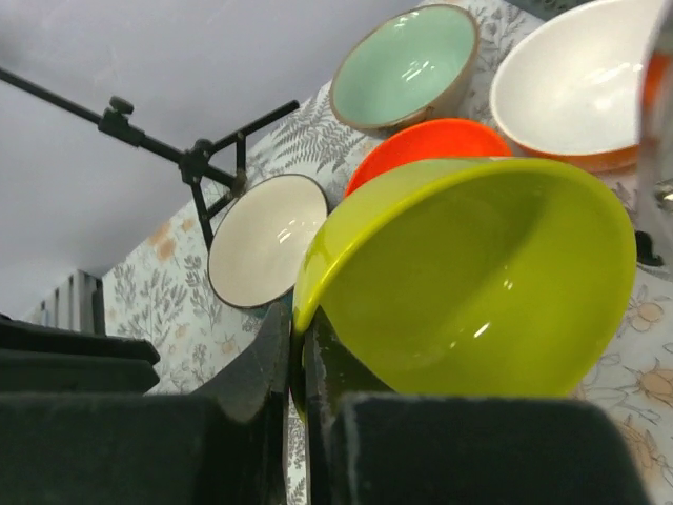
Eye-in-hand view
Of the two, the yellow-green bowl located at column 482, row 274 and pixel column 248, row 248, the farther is pixel column 248, row 248.
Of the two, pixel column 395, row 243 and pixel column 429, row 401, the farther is pixel column 395, row 243.
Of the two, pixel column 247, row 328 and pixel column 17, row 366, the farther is pixel column 247, row 328.
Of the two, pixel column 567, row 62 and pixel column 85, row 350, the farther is pixel column 567, row 62.
